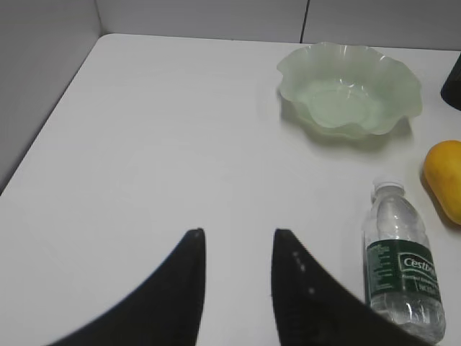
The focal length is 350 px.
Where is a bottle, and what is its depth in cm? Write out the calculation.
Location: (404, 292)
Edge pixels: (367, 269), (431, 255)
Size in the image = √((431 − 367)² + (269 − 255)²) = 66 px
True size ≈ 5.9 cm
Distance from the camera = focal length × true size / size in the image = 350 × 5.9 / 66 = 31.3 cm
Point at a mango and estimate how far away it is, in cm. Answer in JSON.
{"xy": [442, 163], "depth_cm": 42.3}
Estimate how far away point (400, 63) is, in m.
0.541
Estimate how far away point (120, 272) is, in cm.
36.8
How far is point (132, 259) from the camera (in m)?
0.377
